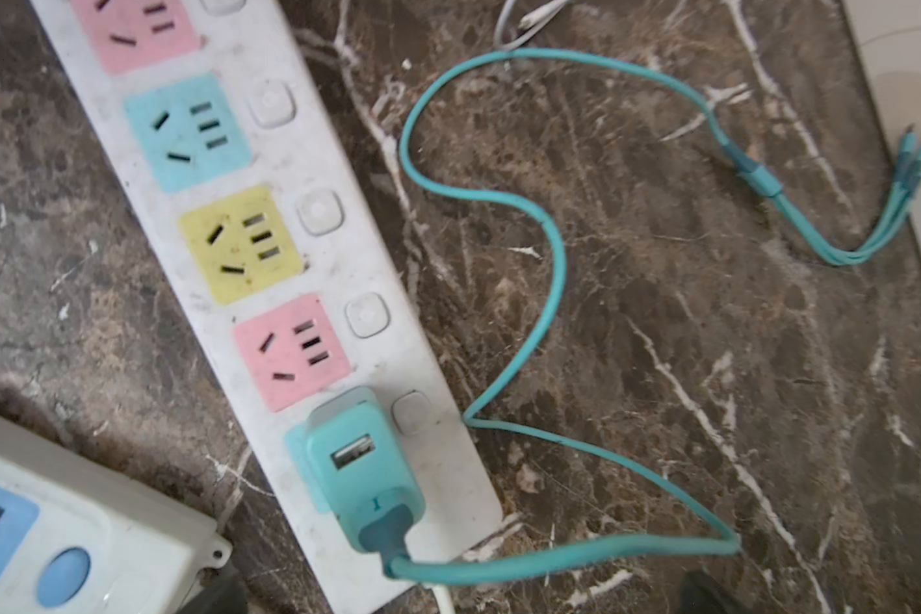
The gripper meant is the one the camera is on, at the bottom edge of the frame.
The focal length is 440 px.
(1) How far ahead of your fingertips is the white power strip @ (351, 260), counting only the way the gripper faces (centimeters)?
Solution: 10.9 centimeters.
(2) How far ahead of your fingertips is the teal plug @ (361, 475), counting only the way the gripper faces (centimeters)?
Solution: 3.9 centimeters.
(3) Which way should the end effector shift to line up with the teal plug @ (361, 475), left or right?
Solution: Left.
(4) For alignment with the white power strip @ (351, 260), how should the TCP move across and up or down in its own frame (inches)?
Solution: Left 1.6 inches, up 1.5 inches.
